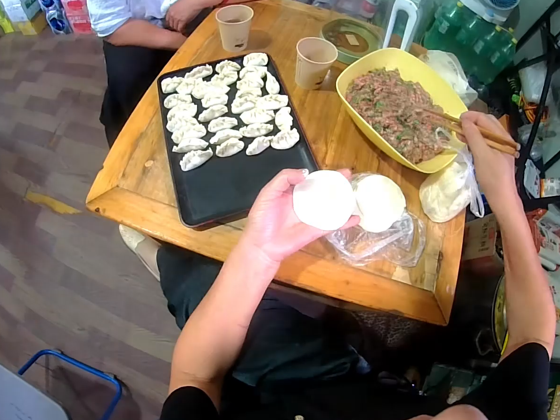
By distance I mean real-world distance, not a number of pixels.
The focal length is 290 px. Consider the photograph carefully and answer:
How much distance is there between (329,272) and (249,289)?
14.2 cm

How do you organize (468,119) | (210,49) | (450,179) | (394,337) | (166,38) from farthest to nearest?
(394,337), (166,38), (210,49), (450,179), (468,119)

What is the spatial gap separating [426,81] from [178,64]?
0.502 metres

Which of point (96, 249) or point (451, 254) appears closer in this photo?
point (451, 254)

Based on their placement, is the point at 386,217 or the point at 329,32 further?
the point at 329,32

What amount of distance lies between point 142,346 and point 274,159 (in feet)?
2.792

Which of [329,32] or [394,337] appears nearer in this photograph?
[329,32]

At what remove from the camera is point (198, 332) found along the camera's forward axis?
34.4cm

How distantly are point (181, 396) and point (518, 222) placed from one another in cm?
48.7

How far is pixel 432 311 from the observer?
423 mm

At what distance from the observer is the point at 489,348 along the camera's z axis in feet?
2.343

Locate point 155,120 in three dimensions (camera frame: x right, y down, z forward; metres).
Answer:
(-0.227, -0.164, 0.476)

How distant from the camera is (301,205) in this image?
1.170ft

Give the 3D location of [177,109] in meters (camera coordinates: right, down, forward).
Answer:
(-0.181, -0.177, 0.467)

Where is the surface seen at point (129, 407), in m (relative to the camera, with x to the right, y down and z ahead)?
(-0.609, 0.751, 0.821)

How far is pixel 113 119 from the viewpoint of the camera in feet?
2.207

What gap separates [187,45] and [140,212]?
387mm

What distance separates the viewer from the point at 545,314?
0.247 meters

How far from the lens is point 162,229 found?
0.415m

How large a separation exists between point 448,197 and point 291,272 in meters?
0.291

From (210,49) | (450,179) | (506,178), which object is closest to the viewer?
(506,178)

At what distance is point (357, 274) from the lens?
43.2cm

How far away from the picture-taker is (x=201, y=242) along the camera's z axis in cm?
41.9
